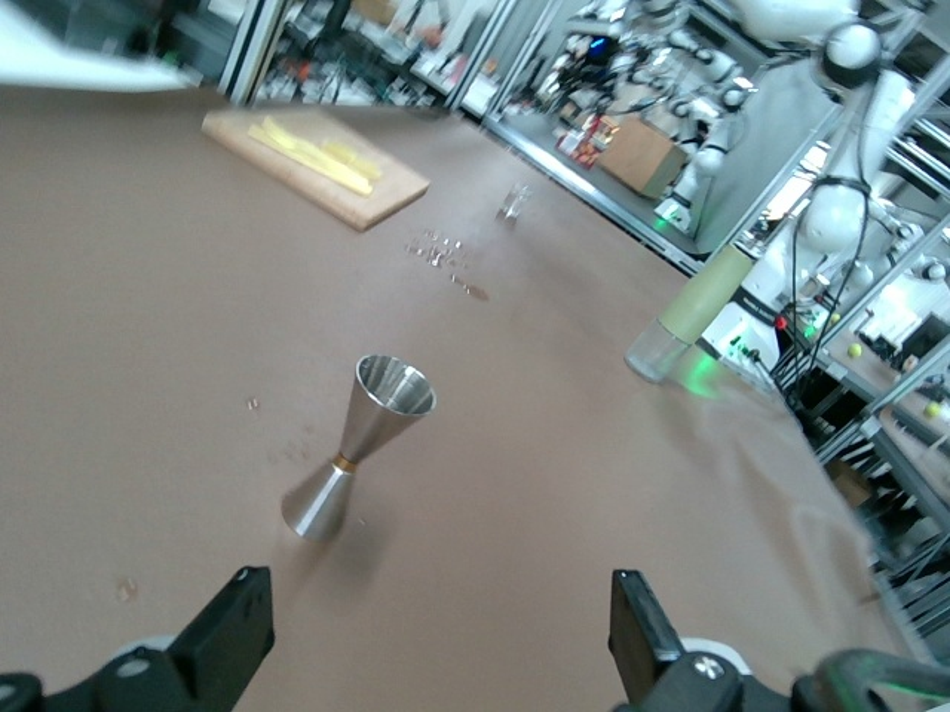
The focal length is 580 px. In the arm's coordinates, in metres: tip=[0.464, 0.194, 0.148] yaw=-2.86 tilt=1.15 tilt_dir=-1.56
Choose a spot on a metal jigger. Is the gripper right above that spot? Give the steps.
Metal jigger: pixel (394, 396)
Where the gripper would land: below the picture
Error right in the picture ≈ -0.003 m
Error up in the picture ≈ 0.164 m
Picture right, in the arm's axes = (cos(yaw), sin(yaw)) = (cos(-2.86), sin(-2.86)) = (-0.961, -0.278)
Picture up, in the arm's axes = (-sin(yaw), cos(yaw)) = (0.278, -0.961)
Move = error right × picture right + error up × picture up = -0.003 × (-0.961, -0.278) + 0.164 × (0.278, -0.961) = (0.048, -0.157) m
New position = tip + move = (0.464, 0.194) + (0.048, -0.157) = (0.512, 0.037) m
Length of the move = √(0.048² + (-0.157)²) = 0.164 m
Lined up (within 0.02 m)? 0.164 ≥ 0.02, so no
